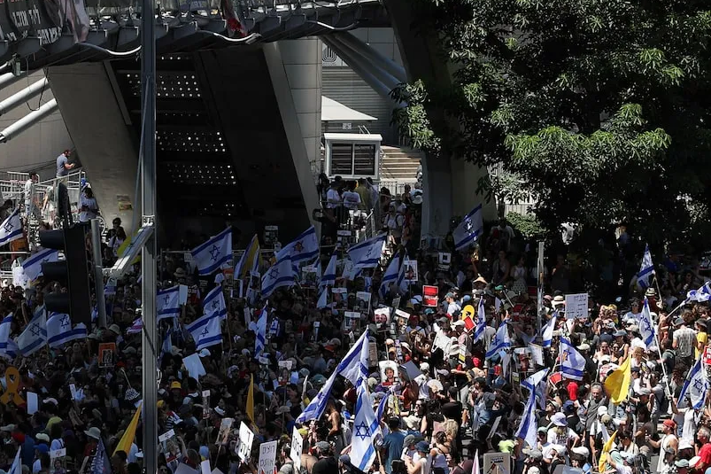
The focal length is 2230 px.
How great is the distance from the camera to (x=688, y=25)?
38.7 m

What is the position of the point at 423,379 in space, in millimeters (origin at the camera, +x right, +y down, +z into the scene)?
(801, 1686, 26578)

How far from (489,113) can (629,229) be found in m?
3.36

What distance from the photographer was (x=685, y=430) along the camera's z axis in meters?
24.6

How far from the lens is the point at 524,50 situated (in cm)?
4007

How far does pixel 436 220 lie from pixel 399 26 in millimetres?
4273

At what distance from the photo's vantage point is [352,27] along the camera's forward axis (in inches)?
1765

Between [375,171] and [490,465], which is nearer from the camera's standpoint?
[490,465]

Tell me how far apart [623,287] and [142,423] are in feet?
58.1

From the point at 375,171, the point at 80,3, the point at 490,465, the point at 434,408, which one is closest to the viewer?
the point at 490,465

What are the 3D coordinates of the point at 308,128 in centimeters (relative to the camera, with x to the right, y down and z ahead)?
(-114, -266, 5445)

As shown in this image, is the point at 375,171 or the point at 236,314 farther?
the point at 375,171

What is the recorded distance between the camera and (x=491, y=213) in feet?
155

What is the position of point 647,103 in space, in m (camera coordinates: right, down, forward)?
(5.03, -2.31, 38.84)

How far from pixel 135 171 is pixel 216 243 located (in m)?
11.2

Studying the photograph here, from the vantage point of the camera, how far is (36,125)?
2546 inches

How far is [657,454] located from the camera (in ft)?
77.2

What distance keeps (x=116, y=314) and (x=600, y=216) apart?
10356mm

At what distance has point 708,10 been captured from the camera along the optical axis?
39405 mm

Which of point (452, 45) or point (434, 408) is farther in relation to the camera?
point (452, 45)

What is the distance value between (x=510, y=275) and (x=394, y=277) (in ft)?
16.1

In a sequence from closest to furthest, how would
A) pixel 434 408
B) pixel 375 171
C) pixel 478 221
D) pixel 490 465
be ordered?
pixel 490 465, pixel 434 408, pixel 478 221, pixel 375 171

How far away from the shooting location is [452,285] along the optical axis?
120 ft
